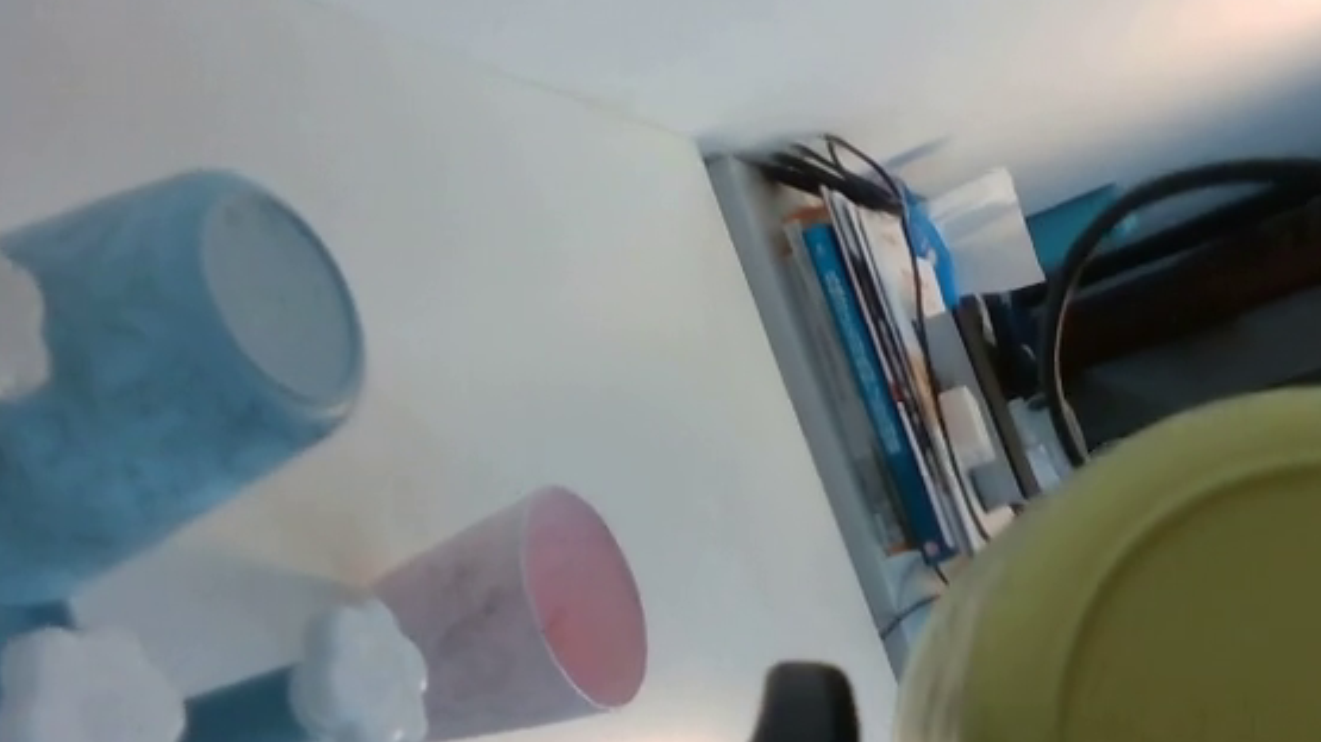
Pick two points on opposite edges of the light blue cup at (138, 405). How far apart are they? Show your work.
True size ≈ 7.3 cm
Edges: (29, 226), (203, 510)
Size in pixels = sqrt((203 - 29)^2 + (510 - 226)^2) = 333 px
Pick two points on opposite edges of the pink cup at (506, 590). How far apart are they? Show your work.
True size ≈ 7.4 cm
Edges: (482, 521), (553, 720)
Size in pixels = sqrt((553 - 482)^2 + (720 - 521)^2) = 211 px
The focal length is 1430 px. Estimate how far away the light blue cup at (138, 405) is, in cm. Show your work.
Depth = focal length * true size / size in pixels = 1430 * 7.3 / 333 = 31.3 cm
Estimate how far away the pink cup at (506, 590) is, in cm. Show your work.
Depth = focal length * true size / size in pixels = 1430 * 7.4 / 211 = 50.2 cm
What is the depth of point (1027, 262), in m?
1.986
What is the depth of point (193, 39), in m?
0.599
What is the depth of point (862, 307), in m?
1.425
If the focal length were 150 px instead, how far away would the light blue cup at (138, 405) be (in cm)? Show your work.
Depth = focal length * true size / size in pixels = 150 * 7.3 / 333 = 3.3 cm
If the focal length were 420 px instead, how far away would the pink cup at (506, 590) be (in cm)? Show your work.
Depth = focal length * true size / size in pixels = 420 * 7.4 / 211 = 14.7 cm
